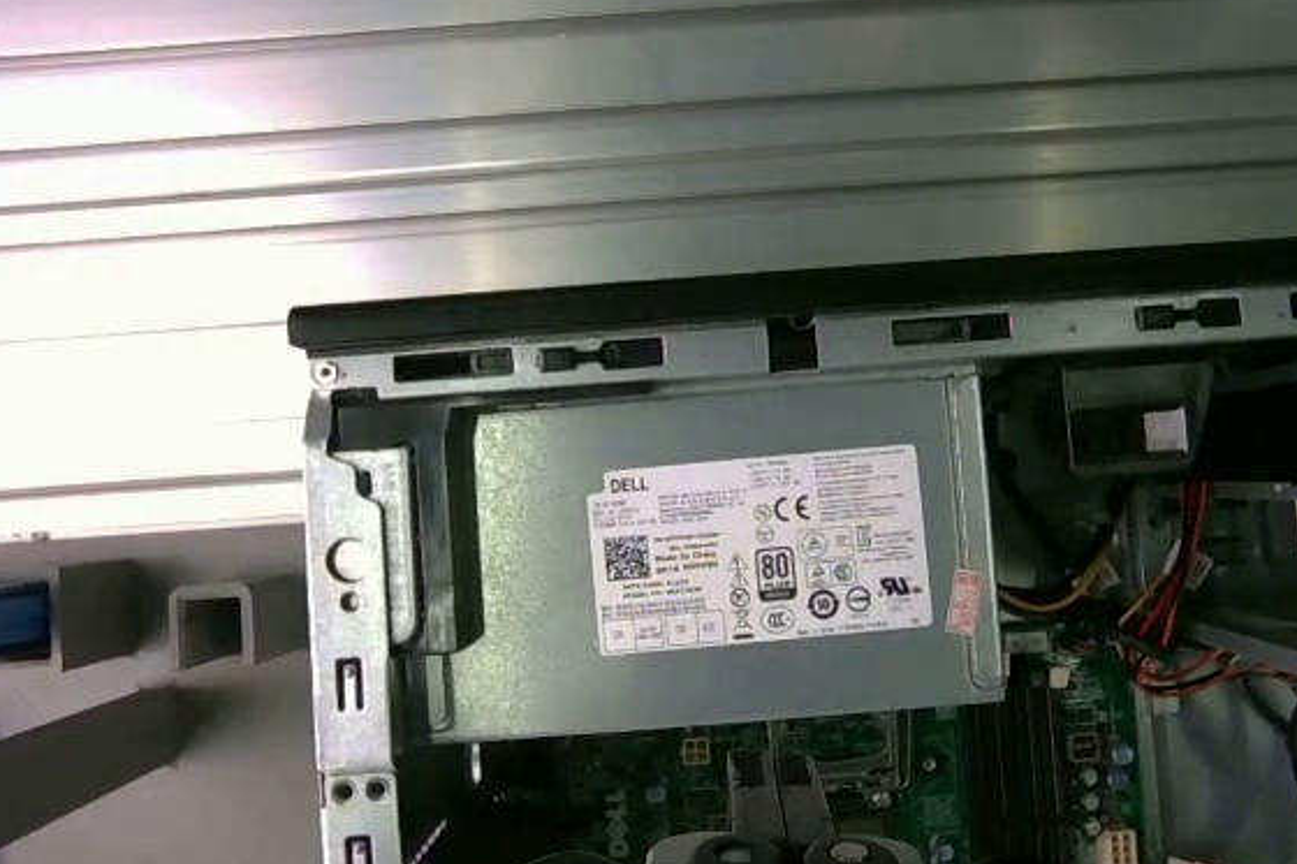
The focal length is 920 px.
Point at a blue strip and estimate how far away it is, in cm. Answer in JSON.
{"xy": [8, 617], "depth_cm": 31.0}
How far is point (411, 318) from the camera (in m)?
0.204
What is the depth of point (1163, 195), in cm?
38.1
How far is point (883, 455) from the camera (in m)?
0.214
